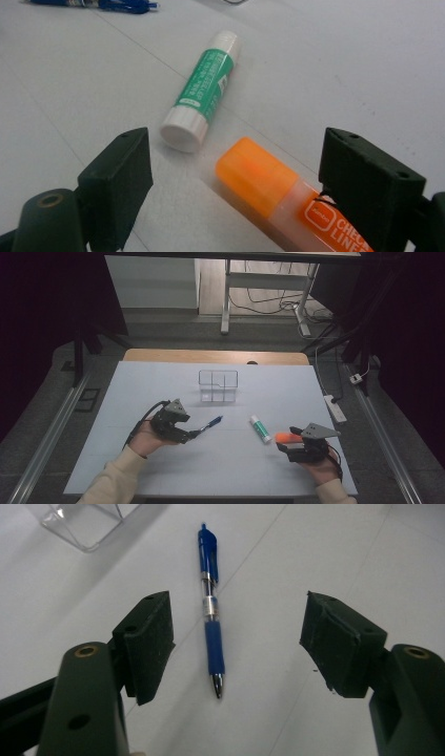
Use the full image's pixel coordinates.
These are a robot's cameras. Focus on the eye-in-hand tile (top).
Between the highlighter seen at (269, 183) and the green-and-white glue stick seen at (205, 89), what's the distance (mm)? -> Looks like 66 millimetres.
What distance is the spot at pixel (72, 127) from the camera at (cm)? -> Maybe 16 centimetres.
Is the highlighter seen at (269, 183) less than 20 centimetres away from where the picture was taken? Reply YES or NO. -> YES
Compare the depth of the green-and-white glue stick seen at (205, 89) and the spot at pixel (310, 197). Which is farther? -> The green-and-white glue stick seen at (205, 89) is further away.
